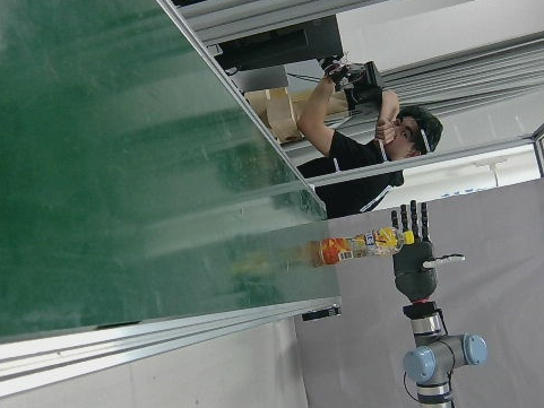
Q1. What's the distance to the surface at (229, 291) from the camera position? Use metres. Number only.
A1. 0.44

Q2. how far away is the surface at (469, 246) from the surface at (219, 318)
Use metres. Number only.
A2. 1.45

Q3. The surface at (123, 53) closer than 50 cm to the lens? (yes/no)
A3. yes

